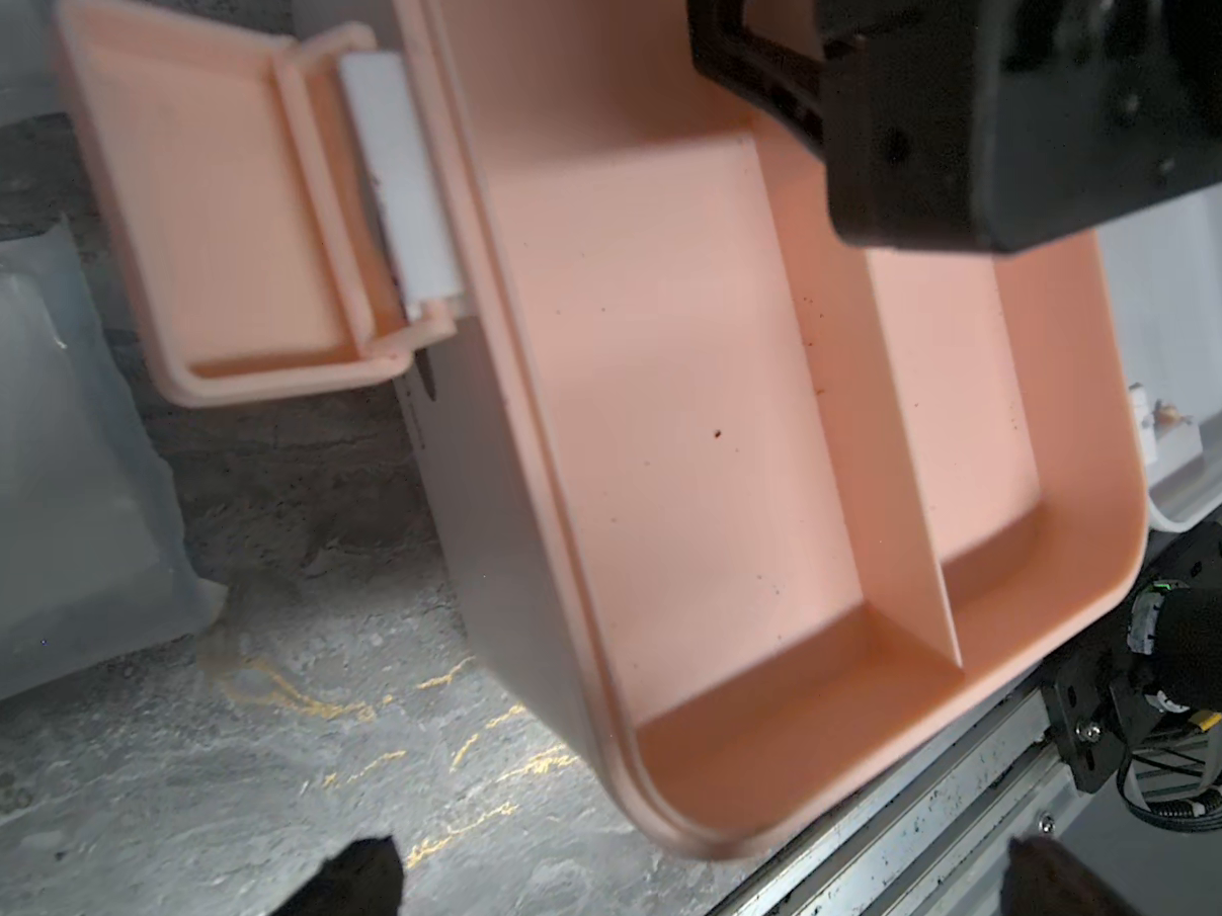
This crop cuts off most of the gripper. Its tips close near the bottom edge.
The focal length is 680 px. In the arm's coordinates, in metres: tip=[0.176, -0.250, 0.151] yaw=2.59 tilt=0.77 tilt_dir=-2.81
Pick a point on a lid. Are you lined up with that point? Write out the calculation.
Lid: pixel (213, 112)
Going straight down, the gripper lands at: (648, 842)
Gap right in the picture: about -0.065 m
Gap up in the picture: about 0.101 m
Picture right, in the arm's axes = (cos(yaw), sin(yaw)) = (cos(2.59), sin(2.59)) = (-0.852, 0.524)
Picture up, in the arm's axes = (-sin(yaw), cos(yaw)) = (-0.524, -0.852)
Move = gap right * picture right + gap up * picture up = -0.065 * (-0.852, 0.524) + 0.101 * (-0.524, -0.852) = (0.002, -0.120) m
New position = tip + move = (0.176, -0.250) + (0.002, -0.120) = (0.178, -0.370) m
Distance to move = sqrt(0.002^2 + (-0.120)^2) = 0.120 m
Lined up (within 0.02 m)? 0.120 >= 0.02, so no
